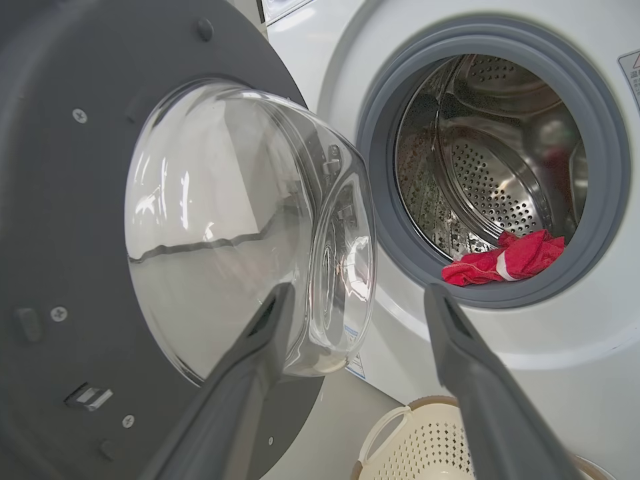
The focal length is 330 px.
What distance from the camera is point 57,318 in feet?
0.56

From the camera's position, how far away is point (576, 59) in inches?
10.38

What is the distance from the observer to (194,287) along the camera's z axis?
0.744 ft

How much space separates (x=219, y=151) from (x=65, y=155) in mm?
96

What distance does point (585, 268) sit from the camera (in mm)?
308

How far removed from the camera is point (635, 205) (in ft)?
0.86

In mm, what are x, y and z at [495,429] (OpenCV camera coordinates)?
(33, 36, 56)

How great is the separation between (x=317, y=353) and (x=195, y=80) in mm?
240

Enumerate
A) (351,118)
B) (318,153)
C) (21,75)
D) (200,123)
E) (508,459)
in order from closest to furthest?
(508,459), (21,75), (200,123), (318,153), (351,118)

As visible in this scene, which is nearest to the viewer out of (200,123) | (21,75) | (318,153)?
(21,75)

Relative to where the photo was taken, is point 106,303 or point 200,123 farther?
point 200,123

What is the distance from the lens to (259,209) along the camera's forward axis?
0.858 feet

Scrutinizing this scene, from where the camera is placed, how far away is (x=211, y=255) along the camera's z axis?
9.19 inches

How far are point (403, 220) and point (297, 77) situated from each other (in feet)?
0.92

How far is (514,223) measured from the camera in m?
0.70

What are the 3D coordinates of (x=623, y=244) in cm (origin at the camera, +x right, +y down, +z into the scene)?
(28.3, 0.3, 27.5)

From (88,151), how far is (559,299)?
17.29 inches

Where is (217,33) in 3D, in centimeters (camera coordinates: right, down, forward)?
(-8.6, -17.4, 29.6)

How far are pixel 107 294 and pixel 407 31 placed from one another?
1.277 ft

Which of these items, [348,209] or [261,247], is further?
[348,209]

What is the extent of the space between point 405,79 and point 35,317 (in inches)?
15.97

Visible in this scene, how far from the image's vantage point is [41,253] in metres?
0.17

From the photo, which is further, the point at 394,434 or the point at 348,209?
the point at 394,434
